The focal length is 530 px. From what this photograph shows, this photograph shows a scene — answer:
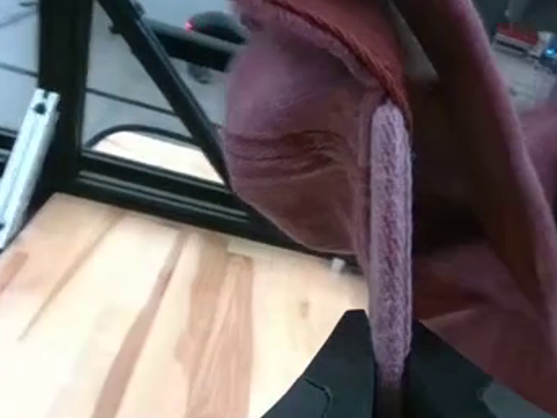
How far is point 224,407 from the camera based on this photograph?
39.2cm

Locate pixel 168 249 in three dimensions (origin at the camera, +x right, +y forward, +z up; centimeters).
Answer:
(-10.9, 53.8, -4.1)

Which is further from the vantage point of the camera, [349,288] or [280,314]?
[349,288]

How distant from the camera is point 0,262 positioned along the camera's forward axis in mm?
466

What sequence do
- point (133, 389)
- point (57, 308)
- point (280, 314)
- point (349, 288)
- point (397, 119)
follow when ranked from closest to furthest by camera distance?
point (397, 119) < point (133, 389) < point (57, 308) < point (280, 314) < point (349, 288)

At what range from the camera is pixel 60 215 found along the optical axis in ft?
1.782

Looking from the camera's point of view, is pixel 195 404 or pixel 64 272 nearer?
pixel 195 404

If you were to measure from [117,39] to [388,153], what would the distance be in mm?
519

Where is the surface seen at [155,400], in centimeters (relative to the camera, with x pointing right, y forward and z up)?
(-8.9, 38.3, -13.9)

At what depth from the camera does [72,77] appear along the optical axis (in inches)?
20.42

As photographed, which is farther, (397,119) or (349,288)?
(349,288)

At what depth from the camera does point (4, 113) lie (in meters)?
2.400

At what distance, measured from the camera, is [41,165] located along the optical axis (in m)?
0.529

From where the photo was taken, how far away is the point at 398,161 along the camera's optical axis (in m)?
0.079

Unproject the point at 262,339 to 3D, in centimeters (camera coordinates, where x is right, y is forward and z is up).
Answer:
(-1.4, 46.4, -11.5)

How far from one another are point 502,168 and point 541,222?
0.014 metres

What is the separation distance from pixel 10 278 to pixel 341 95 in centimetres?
43.8

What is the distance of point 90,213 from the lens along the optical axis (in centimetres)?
55.6

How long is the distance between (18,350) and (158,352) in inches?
3.85

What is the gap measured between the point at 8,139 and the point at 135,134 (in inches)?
6.02

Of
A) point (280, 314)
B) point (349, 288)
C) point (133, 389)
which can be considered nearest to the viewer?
point (133, 389)

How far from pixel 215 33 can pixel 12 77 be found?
6.842 feet

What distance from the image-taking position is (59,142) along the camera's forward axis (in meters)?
0.545
